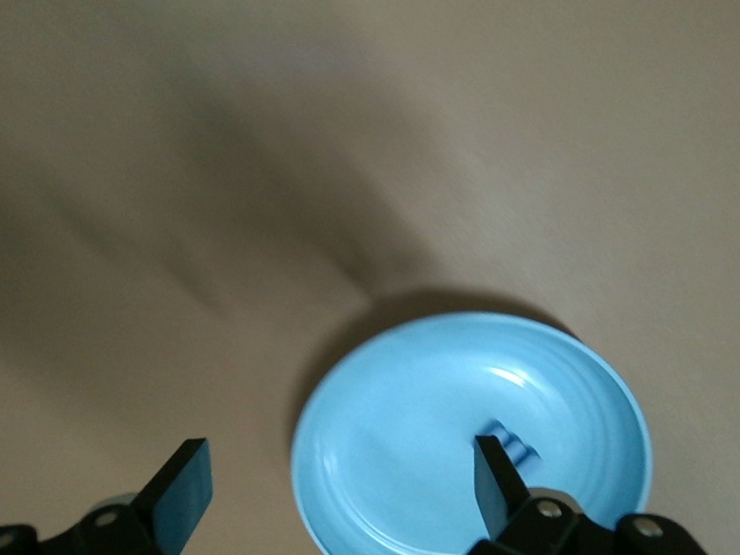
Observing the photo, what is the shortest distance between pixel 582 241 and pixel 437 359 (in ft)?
0.33

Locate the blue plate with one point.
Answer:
(404, 438)

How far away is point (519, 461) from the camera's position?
25.8cm

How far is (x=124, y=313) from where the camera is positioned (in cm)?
25.8

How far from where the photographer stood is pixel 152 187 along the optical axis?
0.781ft

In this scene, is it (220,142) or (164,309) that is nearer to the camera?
(220,142)

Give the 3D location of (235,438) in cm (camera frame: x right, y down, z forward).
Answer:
(-8.5, 9.9, 27.6)

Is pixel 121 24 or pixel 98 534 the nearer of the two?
pixel 98 534

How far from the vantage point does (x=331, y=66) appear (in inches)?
8.61

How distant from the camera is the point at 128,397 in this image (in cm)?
27.2

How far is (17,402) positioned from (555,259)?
33.4cm

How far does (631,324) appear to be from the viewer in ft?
0.81

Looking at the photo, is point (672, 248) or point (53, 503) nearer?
point (672, 248)

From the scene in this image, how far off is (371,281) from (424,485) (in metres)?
0.13

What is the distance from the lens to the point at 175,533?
0.12m

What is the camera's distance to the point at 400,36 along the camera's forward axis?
21.4 cm

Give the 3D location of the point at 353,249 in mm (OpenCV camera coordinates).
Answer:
(-10, -16, 242)

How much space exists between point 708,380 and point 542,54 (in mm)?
203
